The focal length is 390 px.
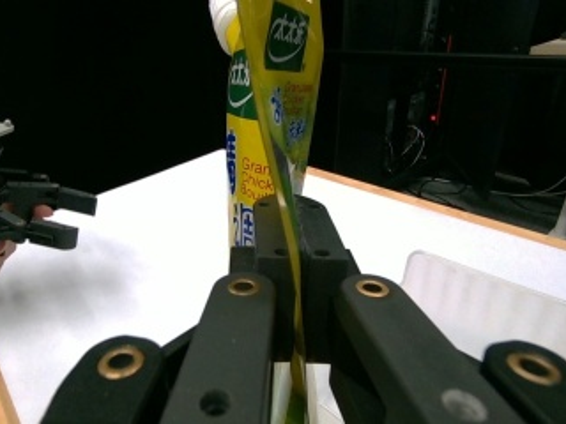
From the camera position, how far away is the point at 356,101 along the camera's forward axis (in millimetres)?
1593

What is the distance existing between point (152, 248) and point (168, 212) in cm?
9.8

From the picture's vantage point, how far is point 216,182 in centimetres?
66.0

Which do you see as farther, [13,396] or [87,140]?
[87,140]

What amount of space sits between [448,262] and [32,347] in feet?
1.239

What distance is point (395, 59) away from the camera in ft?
3.958

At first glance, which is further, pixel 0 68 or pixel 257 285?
pixel 0 68

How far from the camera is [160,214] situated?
570 millimetres

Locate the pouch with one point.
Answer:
[267, 113]

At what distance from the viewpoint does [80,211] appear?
39.3cm

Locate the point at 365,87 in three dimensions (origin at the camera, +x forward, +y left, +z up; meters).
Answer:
(1.585, -0.329, 0.505)

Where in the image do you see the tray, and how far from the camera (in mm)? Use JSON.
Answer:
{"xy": [497, 318], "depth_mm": 271}

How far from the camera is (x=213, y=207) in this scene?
0.582m

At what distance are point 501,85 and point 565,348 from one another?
1.600 m

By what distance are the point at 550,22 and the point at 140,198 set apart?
1.674 metres

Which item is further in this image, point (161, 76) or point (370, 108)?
point (370, 108)

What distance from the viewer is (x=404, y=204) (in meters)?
0.552

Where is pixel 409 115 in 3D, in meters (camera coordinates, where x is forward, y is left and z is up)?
(1.957, -0.622, 0.478)

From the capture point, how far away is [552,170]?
1709 mm
